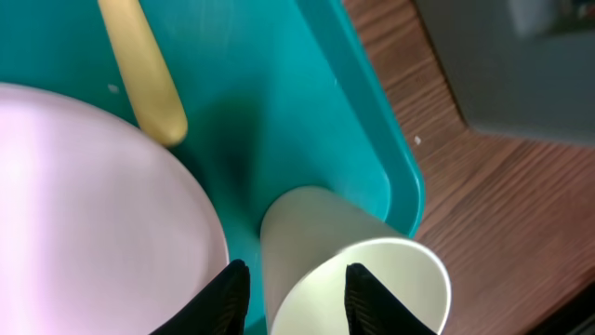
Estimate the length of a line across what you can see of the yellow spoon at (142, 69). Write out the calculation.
Real size ~ 2.0 cm
Edge pixels: (123, 77), (164, 62)
Size in the image = sqrt((164 - 123)**2 + (77 - 62)**2) = 44 px
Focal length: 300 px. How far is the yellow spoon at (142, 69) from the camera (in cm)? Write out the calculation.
Depth = focal length * real size / size in the image = 300 * 2.0 / 44 = 13.6 cm
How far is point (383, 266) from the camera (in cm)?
13.5
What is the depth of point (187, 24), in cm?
14.5
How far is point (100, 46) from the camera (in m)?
0.138
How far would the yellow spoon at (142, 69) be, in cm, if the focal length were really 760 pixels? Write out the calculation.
Depth = focal length * real size / size in the image = 760 * 2.0 / 44 = 34.5 cm
